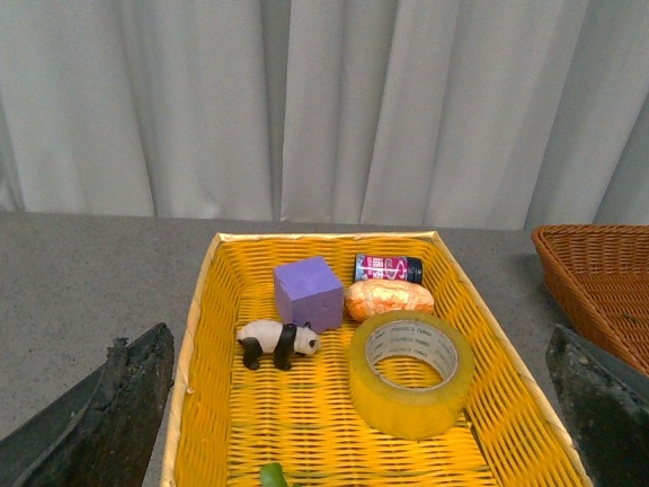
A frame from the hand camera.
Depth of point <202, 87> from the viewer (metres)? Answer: 0.607m
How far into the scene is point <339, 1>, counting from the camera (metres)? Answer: 0.549m
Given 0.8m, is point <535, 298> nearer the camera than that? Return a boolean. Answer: true
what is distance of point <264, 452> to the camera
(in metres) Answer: 0.364m
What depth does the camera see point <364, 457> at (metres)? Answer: 0.369m
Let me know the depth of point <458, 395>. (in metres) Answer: 0.367m
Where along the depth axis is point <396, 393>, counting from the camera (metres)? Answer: 0.366m
